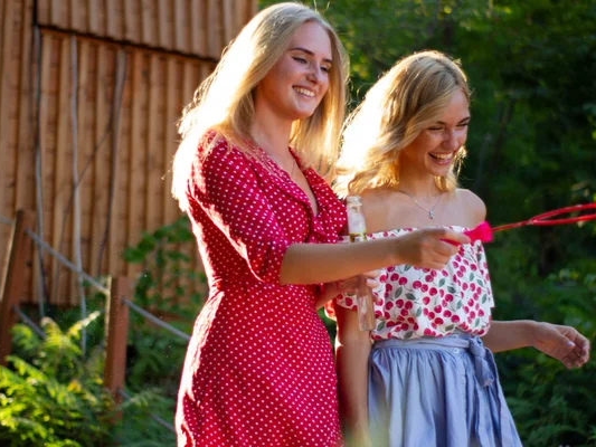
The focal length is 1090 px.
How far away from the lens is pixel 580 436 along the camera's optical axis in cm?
596

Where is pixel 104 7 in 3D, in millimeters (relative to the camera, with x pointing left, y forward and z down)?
(1489, 8373, -1665)

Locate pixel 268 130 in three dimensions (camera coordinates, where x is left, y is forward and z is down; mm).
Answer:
(75, 2822, -242)

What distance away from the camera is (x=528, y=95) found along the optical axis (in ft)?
29.7

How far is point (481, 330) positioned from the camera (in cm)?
306

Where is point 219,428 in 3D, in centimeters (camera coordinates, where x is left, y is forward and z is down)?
(18, 252, 48)

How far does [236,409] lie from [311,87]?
2.76ft

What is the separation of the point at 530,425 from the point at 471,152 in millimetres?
7992

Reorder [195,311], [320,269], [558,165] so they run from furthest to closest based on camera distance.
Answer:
[558,165] → [195,311] → [320,269]

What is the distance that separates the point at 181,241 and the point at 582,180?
3.26 meters

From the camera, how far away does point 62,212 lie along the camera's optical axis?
828cm

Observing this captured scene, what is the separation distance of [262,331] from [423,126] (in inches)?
34.7

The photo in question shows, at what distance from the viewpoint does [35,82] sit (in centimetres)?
822

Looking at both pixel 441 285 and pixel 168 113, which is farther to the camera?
pixel 168 113

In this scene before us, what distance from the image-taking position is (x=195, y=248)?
8.76 m

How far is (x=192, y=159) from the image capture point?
2.65 m

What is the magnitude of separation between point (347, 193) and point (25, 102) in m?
5.54

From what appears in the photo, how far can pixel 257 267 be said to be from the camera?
7.95 ft

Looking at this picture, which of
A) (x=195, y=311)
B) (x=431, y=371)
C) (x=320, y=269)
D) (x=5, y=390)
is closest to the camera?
(x=320, y=269)

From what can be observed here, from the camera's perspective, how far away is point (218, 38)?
878cm

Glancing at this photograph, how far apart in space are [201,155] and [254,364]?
20.2 inches

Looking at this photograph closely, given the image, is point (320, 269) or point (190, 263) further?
point (190, 263)
